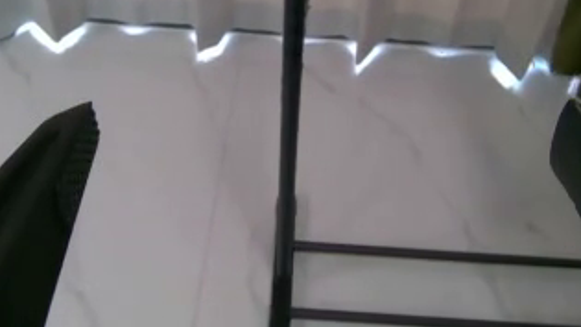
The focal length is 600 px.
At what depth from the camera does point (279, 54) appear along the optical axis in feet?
5.26

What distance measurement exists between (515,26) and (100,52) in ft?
3.58

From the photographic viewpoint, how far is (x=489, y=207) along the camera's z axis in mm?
1297

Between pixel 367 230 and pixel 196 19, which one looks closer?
pixel 367 230

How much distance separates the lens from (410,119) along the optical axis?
1476 mm

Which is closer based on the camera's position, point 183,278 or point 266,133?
point 183,278

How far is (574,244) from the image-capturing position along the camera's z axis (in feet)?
4.07

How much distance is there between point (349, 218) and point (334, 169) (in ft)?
0.46

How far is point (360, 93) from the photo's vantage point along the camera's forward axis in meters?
1.53

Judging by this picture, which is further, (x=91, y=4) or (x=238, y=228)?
(x=91, y=4)

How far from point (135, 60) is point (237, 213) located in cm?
57.8

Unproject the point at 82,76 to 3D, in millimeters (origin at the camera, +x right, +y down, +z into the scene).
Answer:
(-535, -224, 1514)

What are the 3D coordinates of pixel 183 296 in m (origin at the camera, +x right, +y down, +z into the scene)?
(-0.200, 0.248, 1.125)

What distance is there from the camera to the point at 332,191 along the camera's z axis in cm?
130.8

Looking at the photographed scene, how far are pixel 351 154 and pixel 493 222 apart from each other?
342 millimetres

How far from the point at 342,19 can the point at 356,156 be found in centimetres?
42.5

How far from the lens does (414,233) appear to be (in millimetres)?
1244

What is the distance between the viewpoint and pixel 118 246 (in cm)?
118.7

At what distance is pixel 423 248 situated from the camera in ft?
4.00

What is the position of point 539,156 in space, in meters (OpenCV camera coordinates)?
(0.579, -0.018, 1.396)

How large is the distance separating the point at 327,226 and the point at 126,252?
40.8cm
